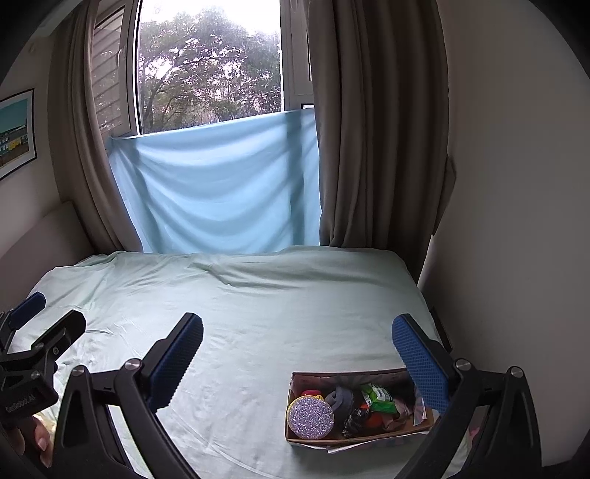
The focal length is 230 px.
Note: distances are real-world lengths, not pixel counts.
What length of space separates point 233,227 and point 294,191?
14.86 inches

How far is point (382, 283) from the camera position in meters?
0.781

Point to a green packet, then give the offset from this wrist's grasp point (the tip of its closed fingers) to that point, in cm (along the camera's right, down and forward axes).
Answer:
(378,398), offset (17.3, 27.1, 24.9)

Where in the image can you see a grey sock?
[341, 400]

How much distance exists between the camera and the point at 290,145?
95.8 cm

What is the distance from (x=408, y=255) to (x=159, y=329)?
3.612 ft

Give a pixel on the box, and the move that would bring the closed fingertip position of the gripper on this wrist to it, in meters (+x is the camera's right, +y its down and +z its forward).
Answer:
(354, 435), offset (0.124, 0.352, 0.221)

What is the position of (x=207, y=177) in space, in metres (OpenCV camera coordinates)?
(-0.441, -0.369, 1.032)

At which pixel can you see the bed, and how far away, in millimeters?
[258,313], 720 millimeters

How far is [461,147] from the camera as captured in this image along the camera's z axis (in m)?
0.606

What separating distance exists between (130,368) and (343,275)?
2.621 feet

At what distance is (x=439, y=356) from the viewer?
7.3 cm

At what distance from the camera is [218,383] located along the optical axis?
511 mm

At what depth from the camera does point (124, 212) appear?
1.033 meters

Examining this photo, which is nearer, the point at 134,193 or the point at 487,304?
the point at 487,304

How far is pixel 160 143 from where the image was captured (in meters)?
0.921

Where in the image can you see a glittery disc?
(311, 418)

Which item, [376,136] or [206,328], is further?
[376,136]

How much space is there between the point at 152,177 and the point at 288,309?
3.302 ft

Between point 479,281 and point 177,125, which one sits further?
point 177,125

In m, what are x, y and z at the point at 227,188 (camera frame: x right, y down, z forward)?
(-0.337, -0.315, 1.063)

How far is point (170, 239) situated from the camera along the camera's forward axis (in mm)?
1214
